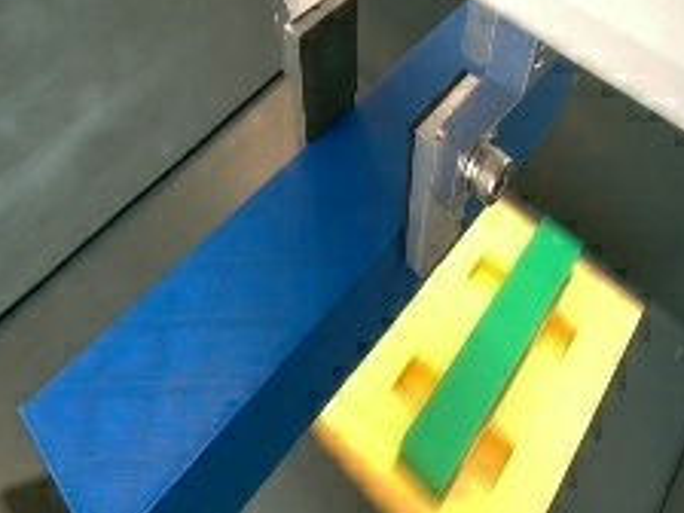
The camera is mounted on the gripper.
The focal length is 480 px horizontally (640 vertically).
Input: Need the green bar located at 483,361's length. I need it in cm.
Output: It comes to about 20.2cm.
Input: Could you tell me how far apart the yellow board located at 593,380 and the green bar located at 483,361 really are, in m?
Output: roughly 0.097m
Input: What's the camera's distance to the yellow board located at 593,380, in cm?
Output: Its depth is about 37.4cm.
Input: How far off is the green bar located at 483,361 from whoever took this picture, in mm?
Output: It's 353mm away.
